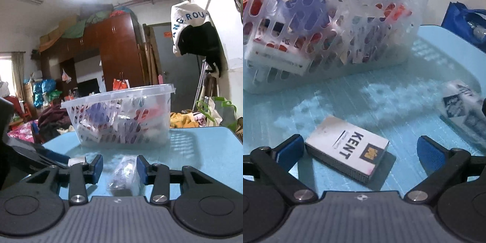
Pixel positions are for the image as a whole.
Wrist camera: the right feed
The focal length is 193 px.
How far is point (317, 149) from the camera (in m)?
0.14
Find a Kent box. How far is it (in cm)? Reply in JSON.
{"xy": [346, 152], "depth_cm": 13.5}
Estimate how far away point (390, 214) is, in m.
0.05
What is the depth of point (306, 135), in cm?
16.5
